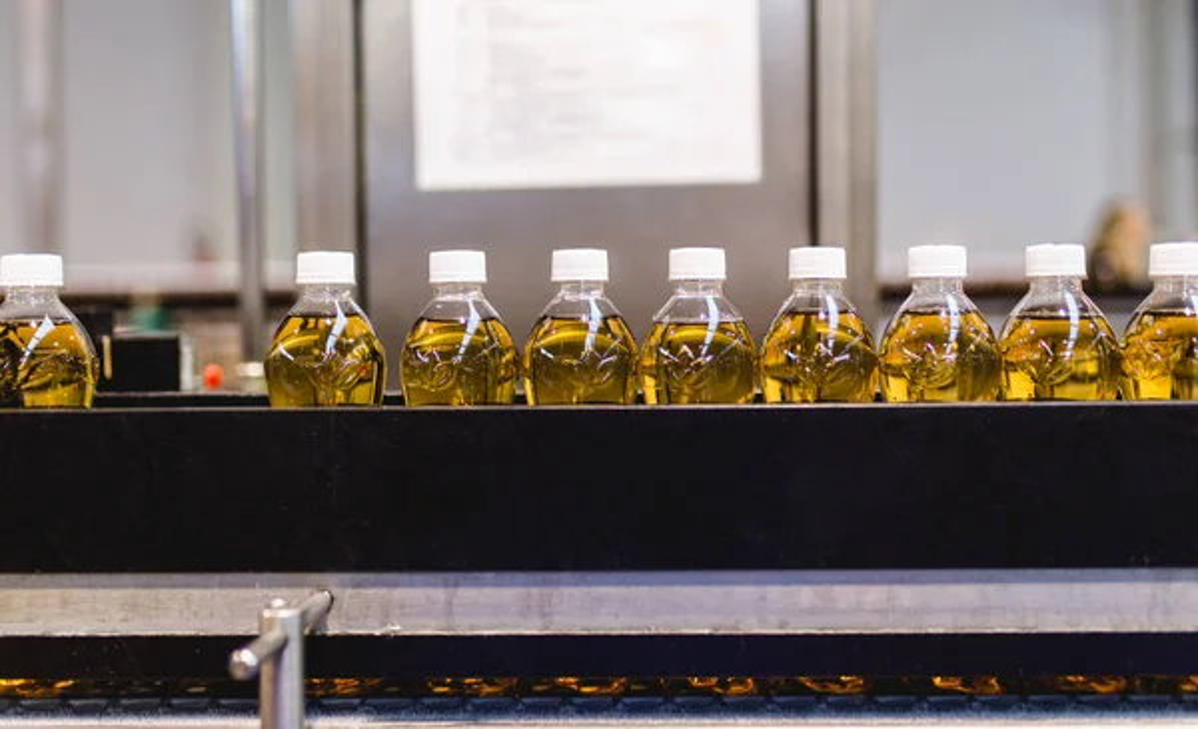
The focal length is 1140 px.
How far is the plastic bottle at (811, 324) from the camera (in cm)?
86.8
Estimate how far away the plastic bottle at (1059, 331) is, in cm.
84.6
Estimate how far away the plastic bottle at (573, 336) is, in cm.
87.4
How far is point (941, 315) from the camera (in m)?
0.850
